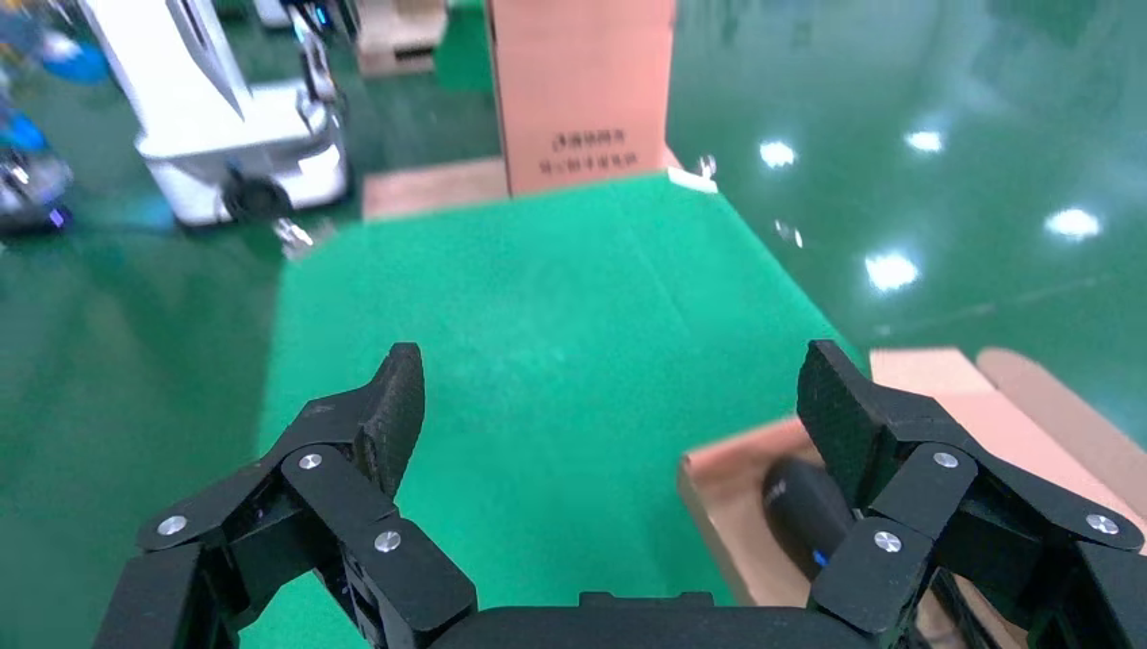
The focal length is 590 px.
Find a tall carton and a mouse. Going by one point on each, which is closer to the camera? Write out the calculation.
Tall carton: pixel (582, 81), depth ≈ 127.9 cm
Mouse: pixel (800, 507), depth ≈ 43.4 cm
Comparison: 43.4 < 127.9
Answer: mouse
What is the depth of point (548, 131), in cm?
135.1
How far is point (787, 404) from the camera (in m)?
0.569
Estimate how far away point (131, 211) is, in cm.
205.4
